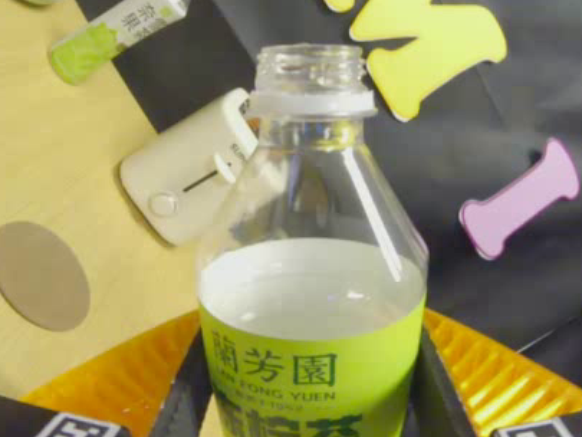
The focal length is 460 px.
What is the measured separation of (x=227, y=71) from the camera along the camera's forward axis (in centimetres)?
68.7

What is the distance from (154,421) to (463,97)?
0.783m

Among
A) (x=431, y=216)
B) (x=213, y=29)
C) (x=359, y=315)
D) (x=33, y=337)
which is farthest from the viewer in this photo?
(x=431, y=216)

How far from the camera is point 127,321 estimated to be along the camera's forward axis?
0.423m

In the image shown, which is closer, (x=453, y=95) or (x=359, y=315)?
(x=359, y=315)

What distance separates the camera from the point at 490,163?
2.627 ft

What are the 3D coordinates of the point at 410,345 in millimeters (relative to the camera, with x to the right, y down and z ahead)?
(31, 41, 120)

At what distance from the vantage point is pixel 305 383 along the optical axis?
0.368ft

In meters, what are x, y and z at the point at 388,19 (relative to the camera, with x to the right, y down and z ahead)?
(0.155, -0.357, 0.659)

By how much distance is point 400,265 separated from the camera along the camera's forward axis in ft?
0.376

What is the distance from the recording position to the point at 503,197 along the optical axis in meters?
0.831

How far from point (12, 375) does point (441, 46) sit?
0.765 metres

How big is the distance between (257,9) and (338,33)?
5.31 inches

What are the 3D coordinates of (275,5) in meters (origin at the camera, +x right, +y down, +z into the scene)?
(-0.028, -0.370, 0.638)

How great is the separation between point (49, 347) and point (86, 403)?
257mm

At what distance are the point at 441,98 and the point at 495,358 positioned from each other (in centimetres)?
71.4

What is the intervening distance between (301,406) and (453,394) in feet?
0.129

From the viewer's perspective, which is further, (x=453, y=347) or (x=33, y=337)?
(x=33, y=337)

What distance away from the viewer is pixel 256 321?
0.110 metres

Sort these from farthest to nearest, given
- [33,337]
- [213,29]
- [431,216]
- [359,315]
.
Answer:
1. [431,216]
2. [213,29]
3. [33,337]
4. [359,315]

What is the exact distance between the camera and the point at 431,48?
0.688m

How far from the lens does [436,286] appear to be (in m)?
0.929
